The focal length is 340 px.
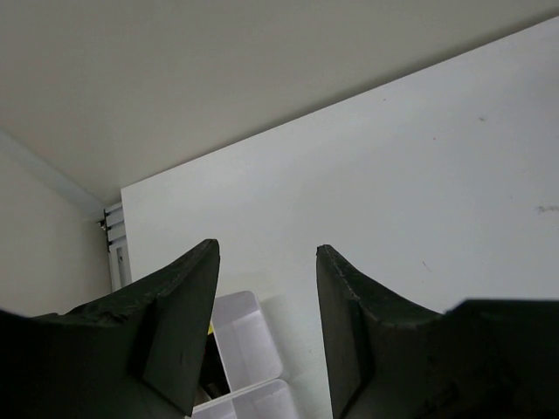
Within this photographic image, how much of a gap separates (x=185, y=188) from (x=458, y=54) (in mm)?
532

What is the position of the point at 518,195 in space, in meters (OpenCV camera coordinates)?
(0.315, -0.023, 0.447)

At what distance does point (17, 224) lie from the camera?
40.2cm

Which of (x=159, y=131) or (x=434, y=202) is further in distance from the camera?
(x=159, y=131)

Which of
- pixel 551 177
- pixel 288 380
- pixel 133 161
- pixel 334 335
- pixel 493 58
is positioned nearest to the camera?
pixel 334 335

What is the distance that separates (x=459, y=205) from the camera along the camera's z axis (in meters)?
0.45

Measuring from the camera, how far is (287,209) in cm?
49.7

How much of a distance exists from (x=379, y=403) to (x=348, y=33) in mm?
527

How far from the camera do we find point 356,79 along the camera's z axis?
0.57m

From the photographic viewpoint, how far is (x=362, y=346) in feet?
0.22

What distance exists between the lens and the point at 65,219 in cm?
50.4

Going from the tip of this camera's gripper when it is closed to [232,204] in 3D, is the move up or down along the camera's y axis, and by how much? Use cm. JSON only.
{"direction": "up", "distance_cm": 2.9}

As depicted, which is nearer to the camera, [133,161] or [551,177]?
[551,177]

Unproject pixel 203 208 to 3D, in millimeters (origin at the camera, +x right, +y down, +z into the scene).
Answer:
(-117, -7, 525)

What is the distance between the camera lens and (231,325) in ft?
1.32

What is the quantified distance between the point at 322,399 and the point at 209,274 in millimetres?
300

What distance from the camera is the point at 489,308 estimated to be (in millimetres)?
34

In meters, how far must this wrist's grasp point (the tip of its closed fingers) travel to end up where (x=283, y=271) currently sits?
0.31

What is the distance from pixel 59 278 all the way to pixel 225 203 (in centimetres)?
24.0

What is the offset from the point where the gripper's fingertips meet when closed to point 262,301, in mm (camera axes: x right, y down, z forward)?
(-15, 96, 283)

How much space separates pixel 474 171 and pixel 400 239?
153mm

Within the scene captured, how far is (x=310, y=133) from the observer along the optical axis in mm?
565

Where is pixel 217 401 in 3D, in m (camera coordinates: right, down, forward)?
(-0.054, 0.163, 0.292)

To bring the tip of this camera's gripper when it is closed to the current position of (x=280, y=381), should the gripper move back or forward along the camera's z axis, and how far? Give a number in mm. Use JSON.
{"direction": "forward", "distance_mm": 166}

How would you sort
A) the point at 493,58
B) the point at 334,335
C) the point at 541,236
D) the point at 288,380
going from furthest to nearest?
1. the point at 493,58
2. the point at 541,236
3. the point at 288,380
4. the point at 334,335

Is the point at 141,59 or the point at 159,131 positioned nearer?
the point at 141,59

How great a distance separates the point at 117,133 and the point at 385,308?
0.51 m
